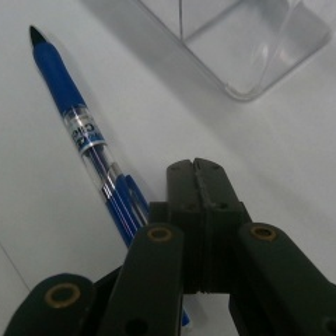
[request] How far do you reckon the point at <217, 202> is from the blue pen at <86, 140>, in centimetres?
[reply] roughly 7 centimetres
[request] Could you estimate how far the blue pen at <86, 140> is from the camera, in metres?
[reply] roughly 0.13 metres
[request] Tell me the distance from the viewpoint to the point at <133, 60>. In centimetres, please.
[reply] roughly 15 centimetres
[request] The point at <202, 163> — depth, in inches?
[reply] roughly 4 inches
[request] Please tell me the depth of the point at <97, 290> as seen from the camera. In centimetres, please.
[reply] roughly 6 centimetres
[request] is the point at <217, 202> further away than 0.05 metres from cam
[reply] yes
